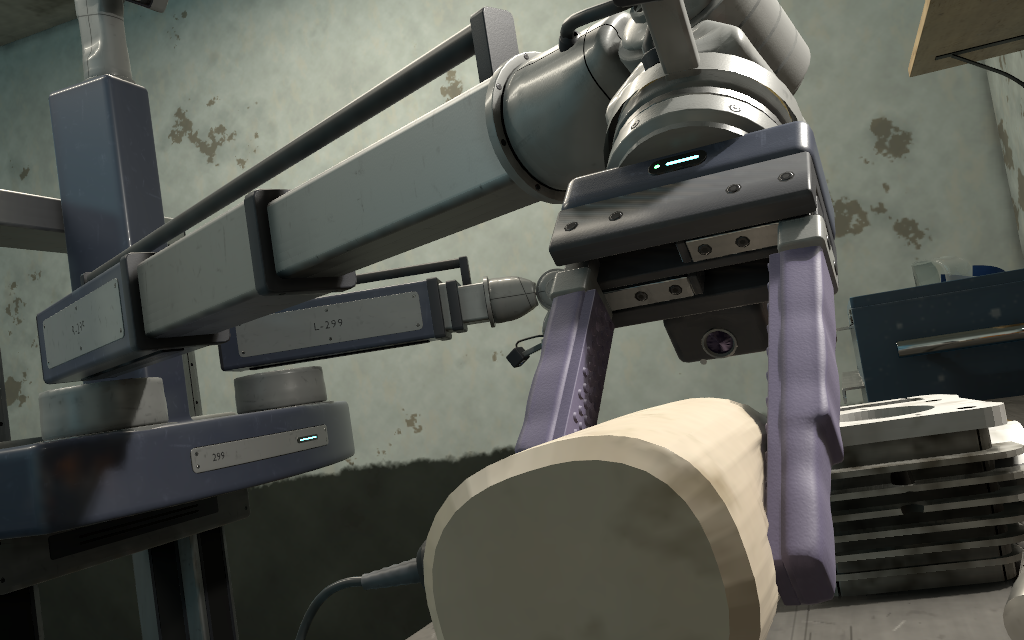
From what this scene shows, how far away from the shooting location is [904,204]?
8.196 ft

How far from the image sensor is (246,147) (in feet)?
10.672

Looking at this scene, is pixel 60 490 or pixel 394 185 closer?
pixel 394 185

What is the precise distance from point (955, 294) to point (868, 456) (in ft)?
3.297

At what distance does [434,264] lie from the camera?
1.329 m

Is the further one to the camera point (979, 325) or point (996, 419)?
point (979, 325)

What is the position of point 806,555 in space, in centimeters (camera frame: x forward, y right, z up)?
(18.1, 5.9, -4.7)

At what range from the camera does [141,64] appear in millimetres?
3422

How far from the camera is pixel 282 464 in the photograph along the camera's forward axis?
1145 mm

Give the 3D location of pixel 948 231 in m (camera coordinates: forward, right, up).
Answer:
(2.459, 1.195, 0.242)

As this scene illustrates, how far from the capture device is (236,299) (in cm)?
65.7

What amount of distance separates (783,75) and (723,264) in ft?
0.394

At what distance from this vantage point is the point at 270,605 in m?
3.193

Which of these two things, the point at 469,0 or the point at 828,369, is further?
the point at 469,0

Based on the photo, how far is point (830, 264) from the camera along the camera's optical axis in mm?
250

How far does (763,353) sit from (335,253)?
2.231 meters

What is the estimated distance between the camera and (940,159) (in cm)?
246.8

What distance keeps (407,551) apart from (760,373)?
130.0cm

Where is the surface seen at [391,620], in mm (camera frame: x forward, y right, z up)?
(3028, -406, -1013)

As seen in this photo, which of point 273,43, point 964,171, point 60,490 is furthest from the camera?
point 273,43

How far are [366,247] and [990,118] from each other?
2384 millimetres

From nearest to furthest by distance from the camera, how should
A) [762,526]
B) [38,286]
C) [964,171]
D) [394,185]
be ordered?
1. [762,526]
2. [394,185]
3. [964,171]
4. [38,286]

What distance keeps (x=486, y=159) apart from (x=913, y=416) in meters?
0.234
